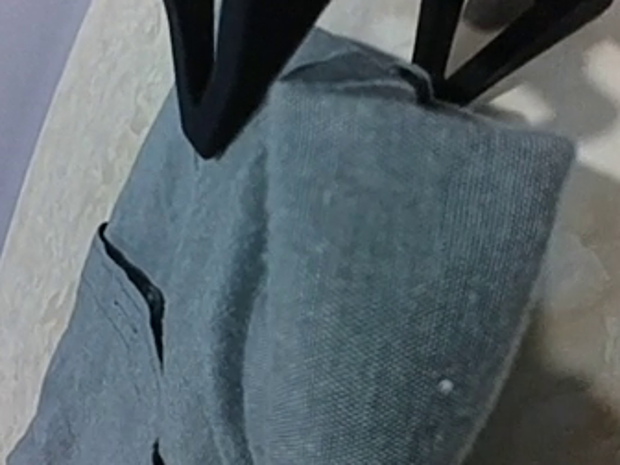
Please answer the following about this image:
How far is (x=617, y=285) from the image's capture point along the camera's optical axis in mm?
167

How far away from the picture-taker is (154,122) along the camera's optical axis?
341 millimetres

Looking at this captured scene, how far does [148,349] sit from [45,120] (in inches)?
10.86

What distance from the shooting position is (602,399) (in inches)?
6.39

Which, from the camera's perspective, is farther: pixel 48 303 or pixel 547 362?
pixel 48 303

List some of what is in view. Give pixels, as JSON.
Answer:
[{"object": "folded grey T-shirt", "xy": [355, 340]}]

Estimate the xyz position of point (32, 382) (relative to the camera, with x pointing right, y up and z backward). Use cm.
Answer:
(-18.2, -9.9, -37.8)

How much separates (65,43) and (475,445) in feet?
1.433

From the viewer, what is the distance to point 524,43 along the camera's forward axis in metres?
0.180

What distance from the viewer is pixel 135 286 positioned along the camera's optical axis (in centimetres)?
29.8

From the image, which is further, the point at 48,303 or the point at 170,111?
the point at 48,303

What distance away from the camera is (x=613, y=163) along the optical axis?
0.572 ft

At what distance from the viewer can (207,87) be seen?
0.144 metres

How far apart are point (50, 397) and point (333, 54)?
256mm

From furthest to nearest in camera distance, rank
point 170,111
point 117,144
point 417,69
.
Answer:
point 117,144, point 170,111, point 417,69

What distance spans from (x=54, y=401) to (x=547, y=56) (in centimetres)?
31.4

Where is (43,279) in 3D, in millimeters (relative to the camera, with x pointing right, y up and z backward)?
(-177, -32, -392)

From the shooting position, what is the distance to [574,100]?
18.6 centimetres
